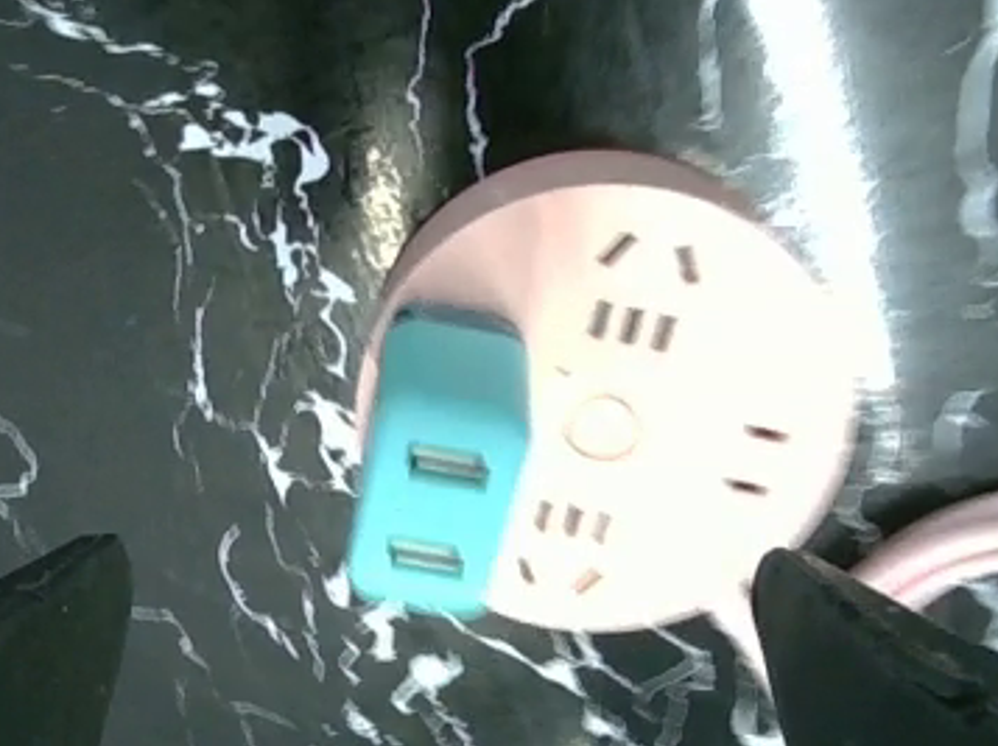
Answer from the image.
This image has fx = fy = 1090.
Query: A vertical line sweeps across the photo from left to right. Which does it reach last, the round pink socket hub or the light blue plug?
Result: the round pink socket hub
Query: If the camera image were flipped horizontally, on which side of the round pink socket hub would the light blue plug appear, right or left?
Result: right
